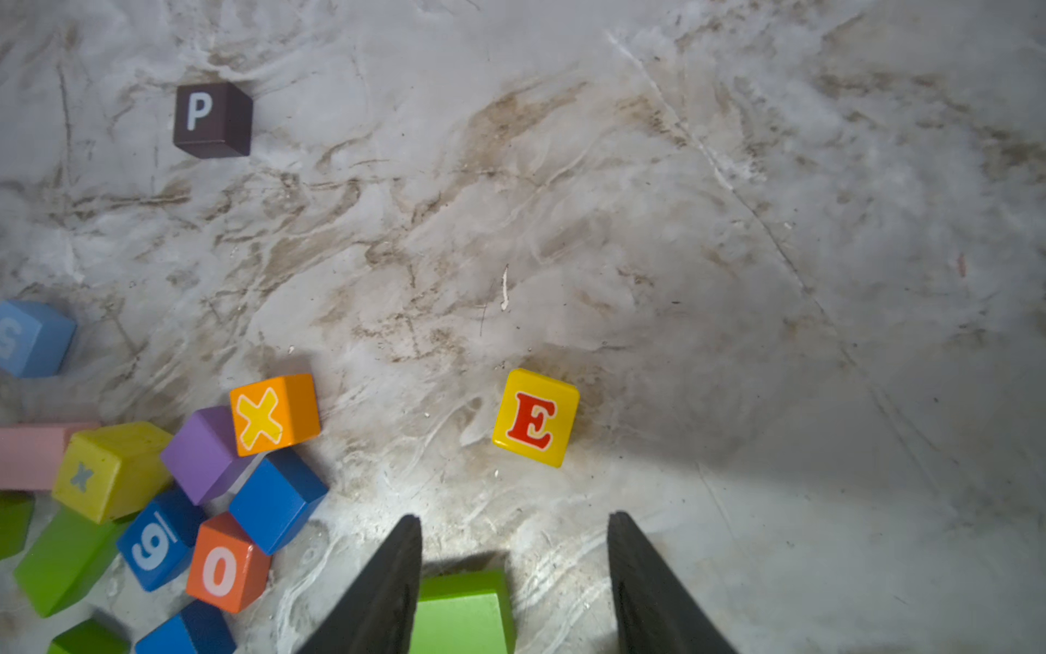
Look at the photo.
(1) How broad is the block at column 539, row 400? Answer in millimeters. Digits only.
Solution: 28
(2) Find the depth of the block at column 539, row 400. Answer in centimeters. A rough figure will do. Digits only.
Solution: 14
